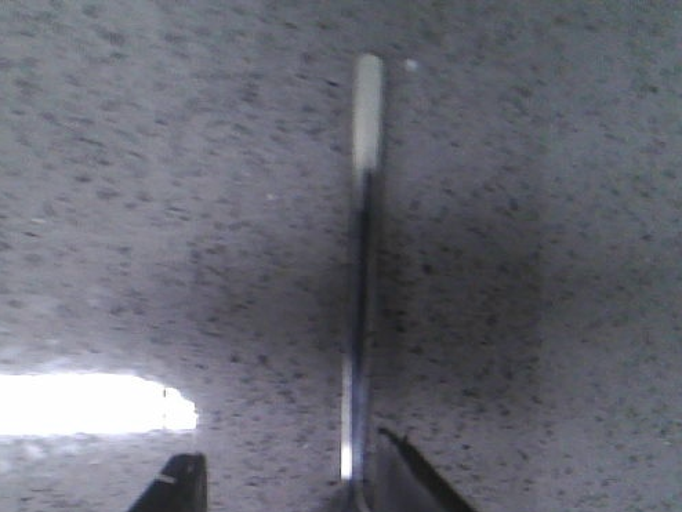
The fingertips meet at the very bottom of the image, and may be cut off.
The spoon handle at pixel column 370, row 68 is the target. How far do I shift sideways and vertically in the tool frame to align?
Right 2.4 centimetres; up 6.8 centimetres
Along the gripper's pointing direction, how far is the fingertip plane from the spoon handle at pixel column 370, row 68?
Approximately 12.6 centimetres
